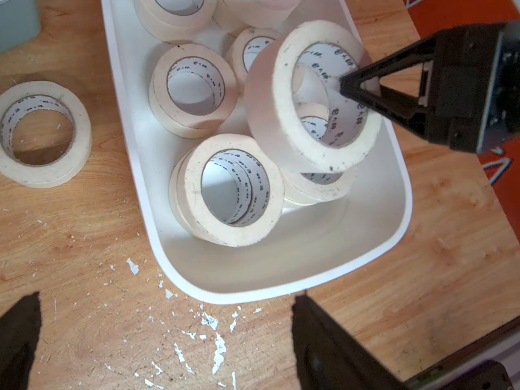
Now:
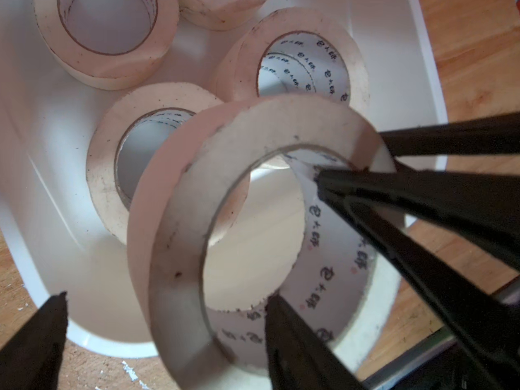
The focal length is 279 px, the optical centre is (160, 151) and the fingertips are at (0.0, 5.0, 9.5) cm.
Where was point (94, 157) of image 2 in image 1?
[190, 170]
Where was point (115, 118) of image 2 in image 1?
[203, 150]
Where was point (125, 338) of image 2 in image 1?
[208, 290]
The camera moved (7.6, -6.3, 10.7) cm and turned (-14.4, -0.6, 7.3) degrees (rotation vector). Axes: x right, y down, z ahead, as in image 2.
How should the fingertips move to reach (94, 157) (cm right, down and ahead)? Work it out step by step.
Same point in image 1: (190, 170)
Lens distortion: small
Corrected for the turn = (190, 170) rotated by (14.4, 0.6, -7.3) degrees = (191, 95)
Shift in x = 191 - 94 = 97 px
Pixels from centre = 191 - 160 = 31 px
Depth = (focal length × move right - pixels from centre × move ahead) / shift = (279 × 7.6 - 31 × 10.7) / 97 = (2120.4 - 331.7) / 97 = 1788.7 / 97 = 18.4 cm
Right of the camera = (x - centre x) × depth / focal length = (94 - 160) × 18.4 / 279 = -4.4 cm
Down from the camera = (y - centre y) × depth / focal length = (157 - 151) × 18.4 / 279 = 0.4 cm
From the fingertips = (right, down, depth) - fingertips = (-4.4, 0.4, 18.4) - (0.0, 5.0, 9.5) = (-4.4, -4.6, 8.9) cm
Would closing now pinch that exact spot? no
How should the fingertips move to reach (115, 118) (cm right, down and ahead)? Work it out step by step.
Same point in image 1: (203, 150)
Lens distortion: small
Corrected for the turn = (203, 150) rotated by (14.4, 0.6, -7.3) degrees = (203, 72)
Shift in x = 203 - 115 = 88 px
Pixels from centre = 203 - 160 = 43 px
Depth = (focal length × move right - pixels from centre × move ahead) / shift = (279 × 7.6 - 43 × 10.7) / 88 = (2120.4 - 460.1) / 88 = 1660.3 / 88 = 18.9 cm
Right of the camera = (x - centre x) × depth / focal length = (115 - 160) × 18.9 / 279 = -3.0 cm
Down from the camera = (y - centre y) × depth / focal length = (118 - 151) × 18.9 / 279 = -2.2 cm
From the fingertips = (right, down, depth) - fingertips = (-3.0, -2.2, 18.9) - (0.0, 5.0, 9.5) = (-3.0, -7.2, 9.4) cm
Would closing now pinch that exact spot? no
